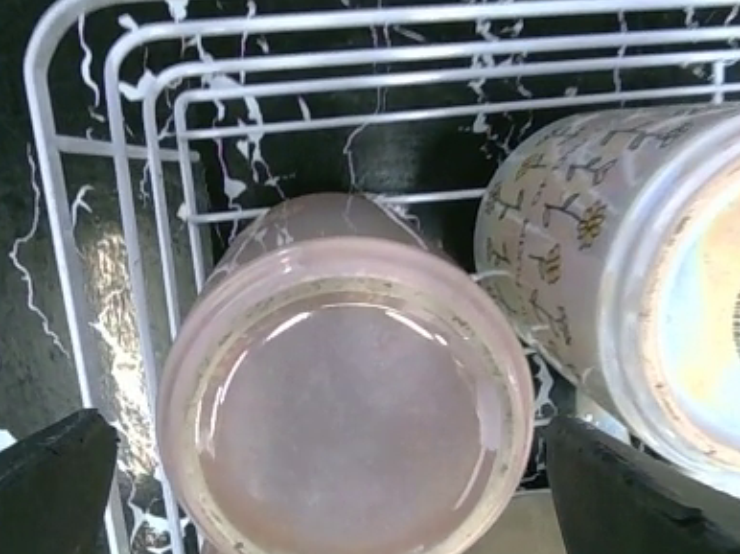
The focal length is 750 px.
[request] With y growing downward, would a filter keeping objects whose y is greater than the y of the patterned cream mug keep the pinkish-beige cup?
[reply] yes
[request] Which of the two gets the smaller horizontal pixel coordinate, the patterned cream mug or the pinkish-beige cup?
[reply] the pinkish-beige cup
[request] Is the patterned cream mug lost if only the left half of the frame is kept?
[reply] yes
[request] Looking from the bottom of the picture upward, is the pinkish-beige cup seen later than the patterned cream mug?
[reply] no
